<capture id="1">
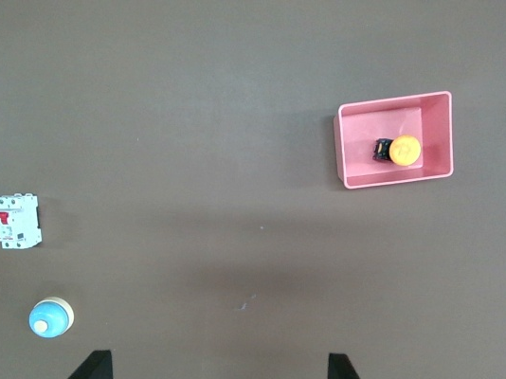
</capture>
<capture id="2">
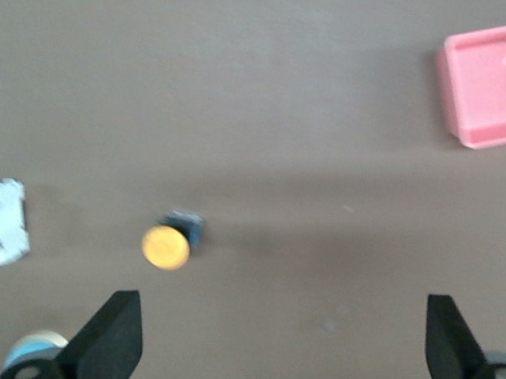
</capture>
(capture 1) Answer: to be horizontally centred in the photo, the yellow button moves left.
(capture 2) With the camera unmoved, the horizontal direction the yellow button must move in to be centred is right.
